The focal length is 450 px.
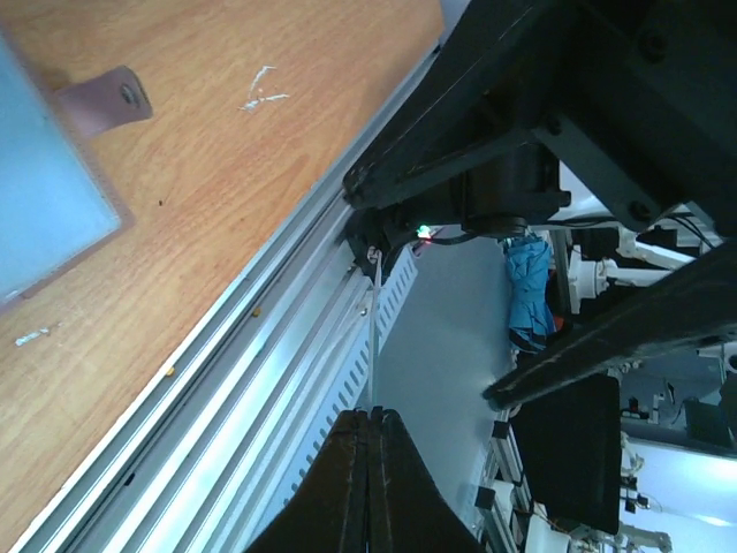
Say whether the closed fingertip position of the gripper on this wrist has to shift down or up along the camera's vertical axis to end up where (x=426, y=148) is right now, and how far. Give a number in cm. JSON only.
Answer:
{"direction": "up", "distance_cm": 6.7}

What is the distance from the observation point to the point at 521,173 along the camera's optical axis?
35.0cm

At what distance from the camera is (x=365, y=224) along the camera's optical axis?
382 mm

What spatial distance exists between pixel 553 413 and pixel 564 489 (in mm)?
238

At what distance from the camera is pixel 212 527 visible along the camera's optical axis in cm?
26.0

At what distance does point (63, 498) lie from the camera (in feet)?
0.642

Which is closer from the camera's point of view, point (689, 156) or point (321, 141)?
point (689, 156)

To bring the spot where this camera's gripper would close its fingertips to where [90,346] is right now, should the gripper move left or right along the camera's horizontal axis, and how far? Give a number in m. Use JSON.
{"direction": "left", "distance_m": 0.125}

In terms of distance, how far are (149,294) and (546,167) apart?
0.968ft

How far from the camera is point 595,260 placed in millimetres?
1346

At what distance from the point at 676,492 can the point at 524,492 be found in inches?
125.55

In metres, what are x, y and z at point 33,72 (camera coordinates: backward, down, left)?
(-0.181, -0.082, 0.134)

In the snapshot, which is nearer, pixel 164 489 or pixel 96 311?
pixel 96 311

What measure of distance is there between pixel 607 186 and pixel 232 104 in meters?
0.218

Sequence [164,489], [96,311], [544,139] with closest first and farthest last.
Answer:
1. [544,139]
2. [96,311]
3. [164,489]

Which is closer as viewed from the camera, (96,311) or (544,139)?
(544,139)

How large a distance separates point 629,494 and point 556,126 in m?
3.922

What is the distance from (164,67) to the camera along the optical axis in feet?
0.763

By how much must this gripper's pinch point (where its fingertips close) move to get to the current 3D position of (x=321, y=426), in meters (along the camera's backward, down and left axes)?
(-0.249, 0.084, 0.034)

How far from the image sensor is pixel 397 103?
1.513 feet

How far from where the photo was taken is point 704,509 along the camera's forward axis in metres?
3.098

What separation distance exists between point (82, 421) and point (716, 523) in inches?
165.94

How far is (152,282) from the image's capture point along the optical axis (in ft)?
0.751

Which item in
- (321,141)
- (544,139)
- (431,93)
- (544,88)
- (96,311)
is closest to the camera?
(431,93)

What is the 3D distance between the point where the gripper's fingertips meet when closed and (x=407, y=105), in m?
0.077

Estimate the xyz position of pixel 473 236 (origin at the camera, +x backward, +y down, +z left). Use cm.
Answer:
(-40.8, -3.3, -9.9)

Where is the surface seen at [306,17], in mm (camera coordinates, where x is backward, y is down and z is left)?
(-333, -190, 43)
